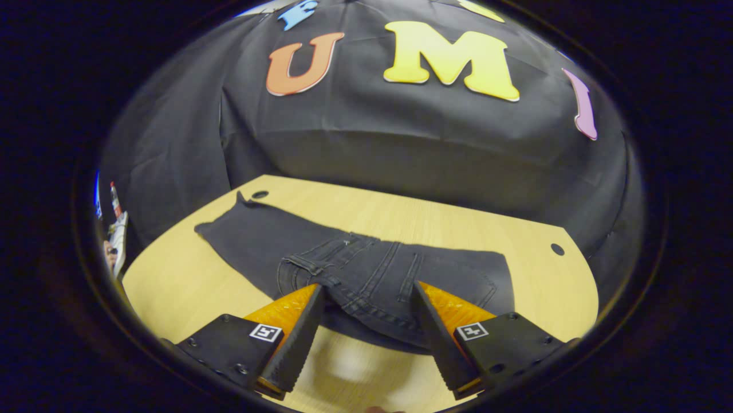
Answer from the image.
1. Distance from camera to point (255, 233): does it exceed 10 cm? Yes or no?
yes
2. Camera-wise, point (387, 197) or point (267, 171), which is closer?
point (387, 197)
3. depth of point (451, 133)
(Unit: cm) A rough figure will do.
around 38 cm
